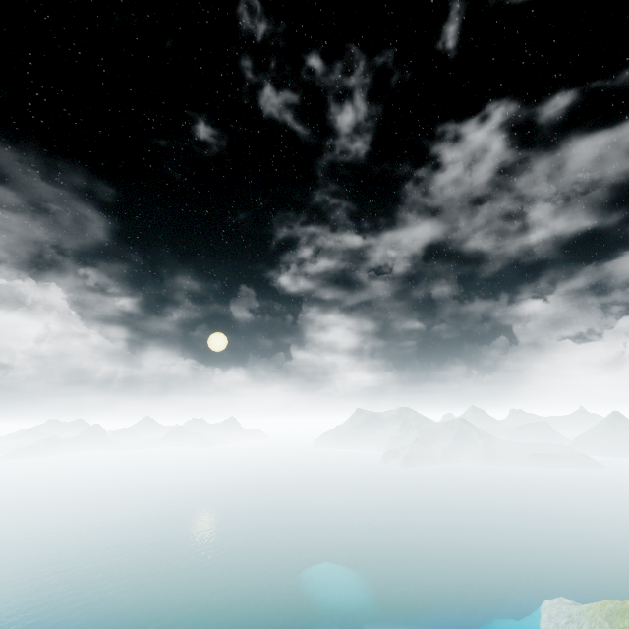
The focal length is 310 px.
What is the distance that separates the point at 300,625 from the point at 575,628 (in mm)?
56846

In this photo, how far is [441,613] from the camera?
253 feet

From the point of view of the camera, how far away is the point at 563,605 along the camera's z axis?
210ft

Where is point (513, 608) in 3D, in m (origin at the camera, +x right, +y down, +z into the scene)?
(48.49, 71.72, 76.62)

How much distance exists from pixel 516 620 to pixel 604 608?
19783 mm

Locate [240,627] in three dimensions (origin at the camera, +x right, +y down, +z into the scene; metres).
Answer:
(-18.33, 77.32, 77.69)

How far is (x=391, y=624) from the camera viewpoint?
2830 inches

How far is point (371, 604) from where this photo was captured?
77.6 m

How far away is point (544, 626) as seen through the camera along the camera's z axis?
203 ft

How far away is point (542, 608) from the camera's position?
67.8 metres

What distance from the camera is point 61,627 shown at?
76938 millimetres

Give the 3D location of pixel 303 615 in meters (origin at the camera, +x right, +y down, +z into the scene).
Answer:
(-2.79, 74.29, 77.56)

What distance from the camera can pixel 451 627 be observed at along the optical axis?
71.0 meters

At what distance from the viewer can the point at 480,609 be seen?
7725cm

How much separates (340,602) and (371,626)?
349 inches
